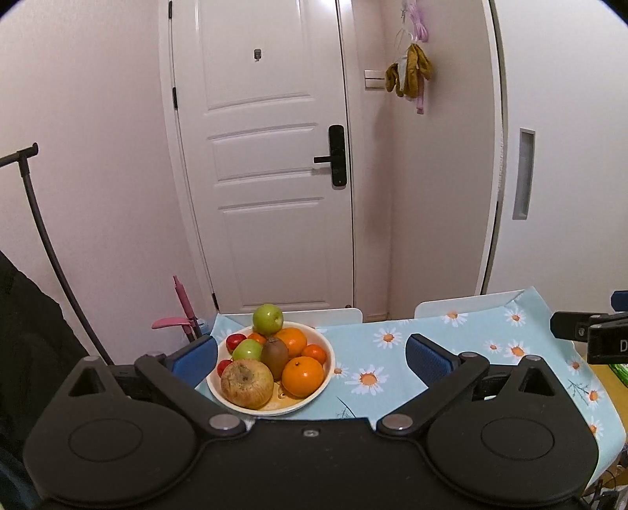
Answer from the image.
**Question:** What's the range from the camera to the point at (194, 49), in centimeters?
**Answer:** 97.8 centimeters or so.

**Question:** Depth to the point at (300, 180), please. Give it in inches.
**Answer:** The point at (300, 180) sits about 50.8 inches away.

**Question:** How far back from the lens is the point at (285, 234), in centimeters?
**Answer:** Somewhere near 141.5 centimeters.

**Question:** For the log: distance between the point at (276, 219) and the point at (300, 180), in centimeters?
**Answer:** About 22.0 centimeters apart.

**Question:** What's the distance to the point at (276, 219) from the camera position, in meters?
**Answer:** The depth is 1.378 meters.

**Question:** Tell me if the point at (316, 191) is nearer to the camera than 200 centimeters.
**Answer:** Yes

